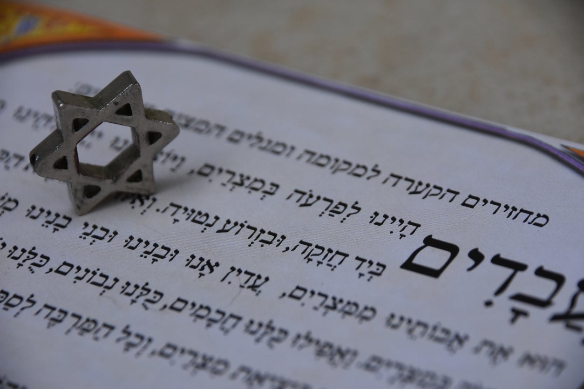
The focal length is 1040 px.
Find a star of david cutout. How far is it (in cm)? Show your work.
Location: (83, 124)
Edges: (46, 177), (158, 110)
Span in the image = sqrt((158 - 46)^2 + (177 - 110)^2) = 131 px
Actual span ≈ 2.0 cm
Depth = focal length * actual span / span in the image = 1040 * 2.0 / 131 = 15.9 cm
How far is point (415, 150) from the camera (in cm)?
17.6
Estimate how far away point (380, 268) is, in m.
0.155
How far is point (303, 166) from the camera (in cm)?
17.4
